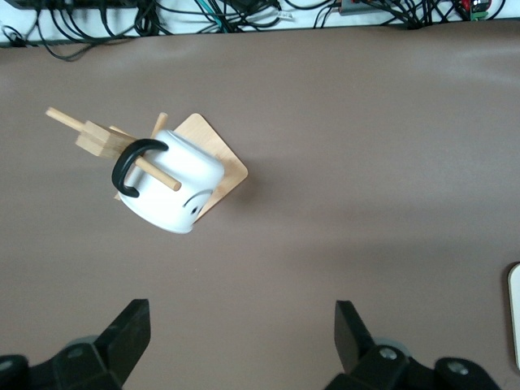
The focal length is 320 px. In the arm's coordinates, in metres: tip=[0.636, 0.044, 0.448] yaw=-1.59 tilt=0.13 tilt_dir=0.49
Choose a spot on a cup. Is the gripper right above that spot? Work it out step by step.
Cup: pixel (172, 210)
Spot straight below the gripper: (272, 236)
Gap right in the image ≈ -0.096 m
Gap up in the image ≈ 0.055 m
Image right, in the arm's axes = (cos(yaw), sin(yaw)) = (cos(-1.59), sin(-1.59)) = (-0.019, -1.000)
Image up, in the arm's axes = (-sin(yaw), cos(yaw)) = (1.000, -0.019)
Move = gap right × image right + gap up × image up = -0.096 × (-0.019, -1.000) + 0.055 × (1.000, -0.019) = (0.057, 0.095) m
Target = tip + move = (0.636, 0.044) + (0.057, 0.095) = (0.693, 0.139) m
Distance to move = √(0.057² + 0.095²) = 0.111 m
Lined up (within 0.02 m)? 0.111 ≥ 0.02, so no
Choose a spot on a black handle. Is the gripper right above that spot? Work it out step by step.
Black handle: pixel (138, 146)
Spot straight below the gripper: (272, 236)
Gap right in the image ≈ -0.117 m
Gap up in the image ≈ 0.119 m
Image right, in the arm's axes = (cos(yaw), sin(yaw)) = (cos(-1.59), sin(-1.59)) = (-0.019, -1.000)
Image up, in the arm's axes = (-sin(yaw), cos(yaw)) = (1.000, -0.019)
Move = gap right × image right + gap up × image up = -0.117 × (-0.019, -1.000) + 0.119 × (1.000, -0.019) = (0.121, 0.115) m
Target = tip + move = (0.636, 0.044) + (0.121, 0.115) = (0.757, 0.159) m
Distance to move = √(0.121² + 0.115²) = 0.167 m
Lined up (within 0.02 m)? 0.167 ≥ 0.02, so no
